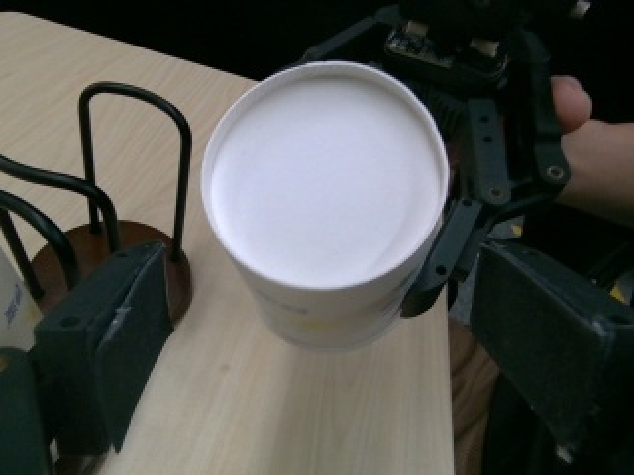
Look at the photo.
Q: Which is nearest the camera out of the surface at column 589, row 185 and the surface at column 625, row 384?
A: the surface at column 625, row 384
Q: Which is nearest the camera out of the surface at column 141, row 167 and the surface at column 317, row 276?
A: the surface at column 317, row 276
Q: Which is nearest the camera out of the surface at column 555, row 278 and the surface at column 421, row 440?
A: the surface at column 555, row 278
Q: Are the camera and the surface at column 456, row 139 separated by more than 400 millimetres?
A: no
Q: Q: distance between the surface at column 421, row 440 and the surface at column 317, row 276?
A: 225 millimetres
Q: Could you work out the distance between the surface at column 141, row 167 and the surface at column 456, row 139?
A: 301 millimetres
